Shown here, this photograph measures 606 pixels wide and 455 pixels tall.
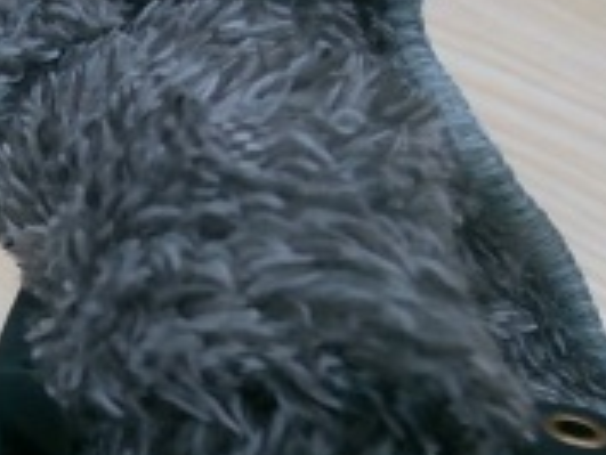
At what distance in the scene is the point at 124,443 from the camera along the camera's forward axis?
0.065 meters

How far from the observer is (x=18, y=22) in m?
0.081

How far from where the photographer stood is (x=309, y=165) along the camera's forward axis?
72 mm

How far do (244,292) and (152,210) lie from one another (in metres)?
0.012

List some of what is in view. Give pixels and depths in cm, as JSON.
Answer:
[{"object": "bunched grey microfibre cloth", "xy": [248, 275], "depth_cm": 6.7}]

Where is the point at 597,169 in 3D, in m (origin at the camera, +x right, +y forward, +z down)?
(0.095, 0.273, -0.019)

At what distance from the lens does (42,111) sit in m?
0.078

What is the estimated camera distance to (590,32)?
31.7cm

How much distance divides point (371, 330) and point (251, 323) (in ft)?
0.034

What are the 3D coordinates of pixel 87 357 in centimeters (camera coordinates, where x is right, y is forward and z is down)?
(-2.0, 6.8, 1.2)

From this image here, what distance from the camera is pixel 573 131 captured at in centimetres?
28.3

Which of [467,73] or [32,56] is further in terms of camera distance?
[467,73]

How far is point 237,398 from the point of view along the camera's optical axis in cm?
6.4

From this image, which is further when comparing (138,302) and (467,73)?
(467,73)

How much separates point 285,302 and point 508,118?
0.765 feet

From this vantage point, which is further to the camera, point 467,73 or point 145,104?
point 467,73

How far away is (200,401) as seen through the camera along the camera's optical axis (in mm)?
63
